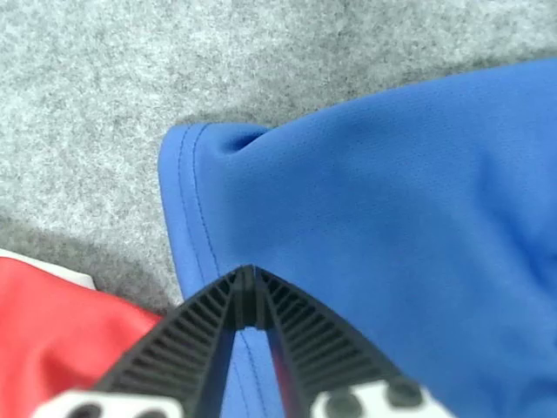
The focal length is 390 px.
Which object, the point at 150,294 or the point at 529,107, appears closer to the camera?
the point at 529,107

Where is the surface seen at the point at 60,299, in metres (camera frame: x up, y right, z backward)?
(-0.032, -0.077, -0.140)

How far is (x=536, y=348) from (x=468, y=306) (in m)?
0.03

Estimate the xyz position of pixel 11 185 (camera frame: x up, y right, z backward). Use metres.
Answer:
(0.010, -0.109, -0.162)

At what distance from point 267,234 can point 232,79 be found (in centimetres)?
6.3

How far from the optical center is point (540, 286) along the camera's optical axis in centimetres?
14.4

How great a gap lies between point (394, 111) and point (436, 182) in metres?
0.03

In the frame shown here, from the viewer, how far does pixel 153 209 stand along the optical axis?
16.0 cm

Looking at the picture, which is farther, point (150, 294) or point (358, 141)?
point (150, 294)

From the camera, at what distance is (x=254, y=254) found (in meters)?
0.15

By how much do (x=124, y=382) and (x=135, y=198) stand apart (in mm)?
95

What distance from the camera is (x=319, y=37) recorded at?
0.15m

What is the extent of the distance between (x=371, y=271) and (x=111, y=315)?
0.316 ft

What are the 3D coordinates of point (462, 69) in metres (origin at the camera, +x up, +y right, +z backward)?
(0.054, 0.071, -0.152)

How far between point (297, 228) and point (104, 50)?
0.342 feet

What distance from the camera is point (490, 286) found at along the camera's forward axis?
14.5cm

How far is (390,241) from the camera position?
0.15m

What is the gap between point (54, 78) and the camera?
0.16 meters

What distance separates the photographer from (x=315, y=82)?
0.15 meters

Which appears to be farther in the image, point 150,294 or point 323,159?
point 150,294

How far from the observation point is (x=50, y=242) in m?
0.16
